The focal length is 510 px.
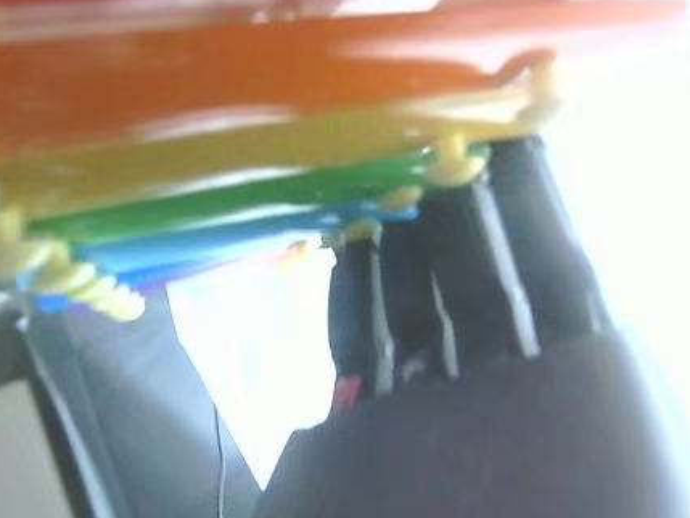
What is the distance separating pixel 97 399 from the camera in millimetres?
562

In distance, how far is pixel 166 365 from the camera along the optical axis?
1.856ft

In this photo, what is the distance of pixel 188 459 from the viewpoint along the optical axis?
21.37 inches

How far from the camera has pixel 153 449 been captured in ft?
1.79

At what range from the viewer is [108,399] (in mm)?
561

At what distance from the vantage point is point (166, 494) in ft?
1.75

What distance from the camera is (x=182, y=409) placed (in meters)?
0.56
